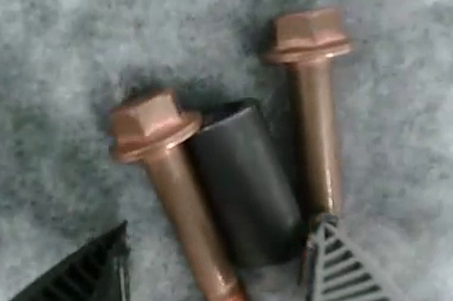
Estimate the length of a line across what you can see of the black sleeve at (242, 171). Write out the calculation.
Actual span ≈ 3.7 cm
Endpoints: (215, 106), (280, 262)
Apparent span = √((280 − 215)² + (262 − 106)²) = 169 px
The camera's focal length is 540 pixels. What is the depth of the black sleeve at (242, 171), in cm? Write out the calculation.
Distance = focal length × actual span ÷ apparent span = 540 × 3.7 ÷ 169 = 11.8 cm
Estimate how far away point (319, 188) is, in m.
0.124
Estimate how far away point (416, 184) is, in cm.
13.3
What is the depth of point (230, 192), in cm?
11.6
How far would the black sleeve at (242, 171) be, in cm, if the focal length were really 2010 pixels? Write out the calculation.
Distance = focal length × actual span ÷ apparent span = 2010 × 3.7 ÷ 169 = 44.0 cm
